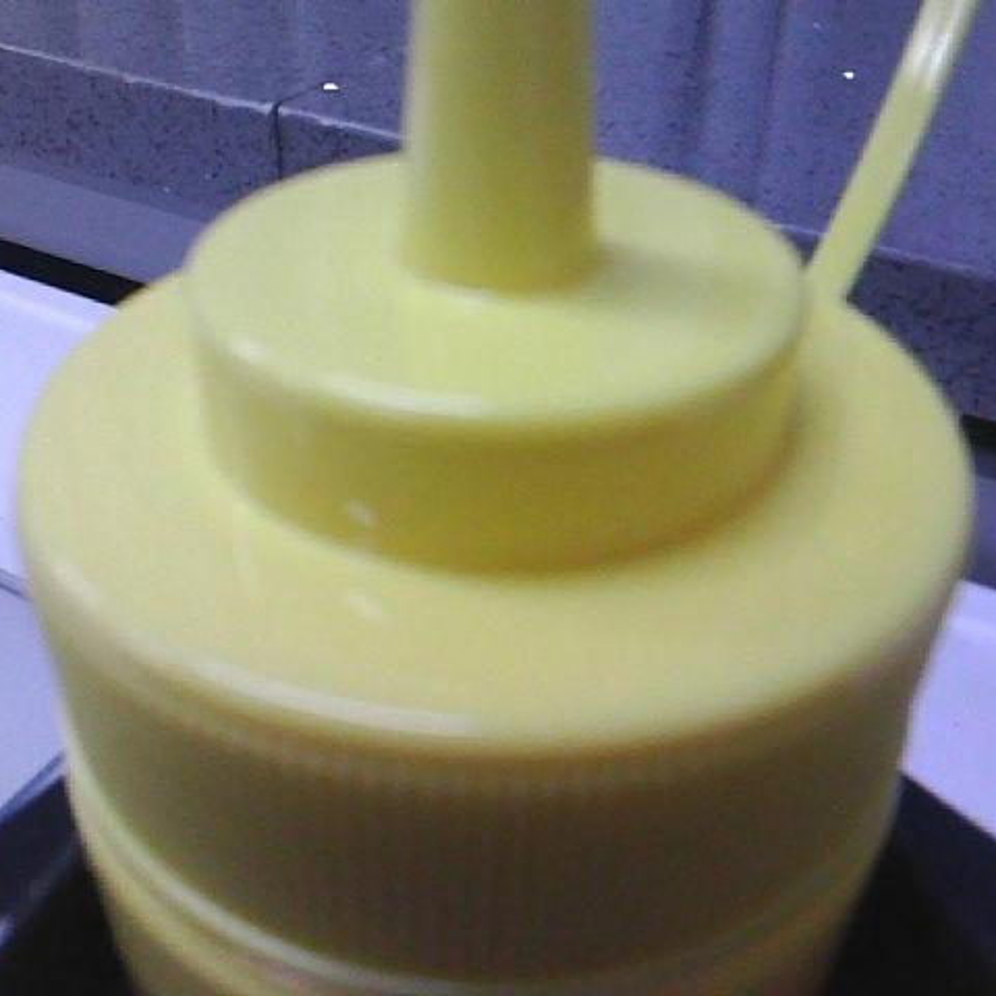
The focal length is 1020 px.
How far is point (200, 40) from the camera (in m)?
0.384
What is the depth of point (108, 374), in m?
0.072
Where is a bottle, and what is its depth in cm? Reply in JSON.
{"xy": [496, 538], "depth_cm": 5.8}
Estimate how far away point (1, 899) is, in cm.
6.7
